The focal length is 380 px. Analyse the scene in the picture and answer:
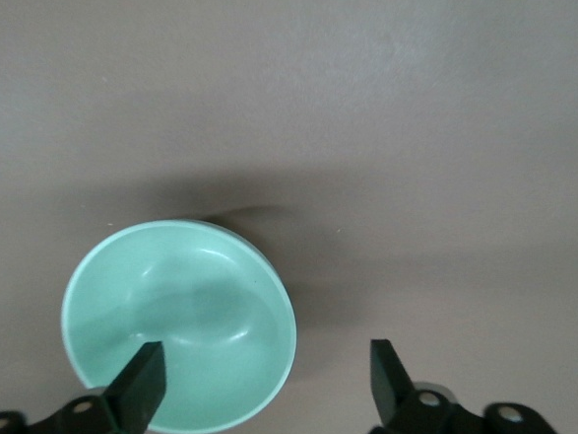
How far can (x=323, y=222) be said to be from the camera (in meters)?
0.25

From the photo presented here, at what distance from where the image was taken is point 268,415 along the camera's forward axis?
28.7 centimetres

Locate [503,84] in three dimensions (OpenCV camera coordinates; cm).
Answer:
(13.0, -8.0, 22.7)

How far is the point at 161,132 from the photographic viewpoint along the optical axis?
24.2cm

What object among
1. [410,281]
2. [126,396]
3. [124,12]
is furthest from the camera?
[410,281]

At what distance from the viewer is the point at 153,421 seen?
0.782 feet

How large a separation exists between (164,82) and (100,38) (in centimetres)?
4.5

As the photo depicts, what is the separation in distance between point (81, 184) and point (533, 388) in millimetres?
348

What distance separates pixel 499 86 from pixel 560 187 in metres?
0.08

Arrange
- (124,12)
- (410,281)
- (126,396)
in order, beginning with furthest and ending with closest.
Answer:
1. (410,281)
2. (124,12)
3. (126,396)

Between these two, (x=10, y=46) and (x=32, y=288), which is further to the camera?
(x=32, y=288)

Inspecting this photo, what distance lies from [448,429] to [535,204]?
19.9 cm

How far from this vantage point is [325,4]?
0.719ft

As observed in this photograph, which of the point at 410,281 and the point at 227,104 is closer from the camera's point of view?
the point at 227,104

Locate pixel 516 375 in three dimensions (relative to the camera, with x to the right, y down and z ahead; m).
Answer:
(0.165, 0.115, 0.274)

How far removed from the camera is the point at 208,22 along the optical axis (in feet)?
0.73

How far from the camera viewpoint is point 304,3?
220 mm

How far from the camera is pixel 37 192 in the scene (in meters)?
0.25

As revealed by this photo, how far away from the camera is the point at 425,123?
23.5cm

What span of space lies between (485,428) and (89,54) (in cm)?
26.7

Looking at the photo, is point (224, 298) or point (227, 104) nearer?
point (227, 104)

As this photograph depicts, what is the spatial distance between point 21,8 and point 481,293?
0.34m

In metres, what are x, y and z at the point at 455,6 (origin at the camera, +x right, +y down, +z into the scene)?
(0.097, -0.122, 0.217)
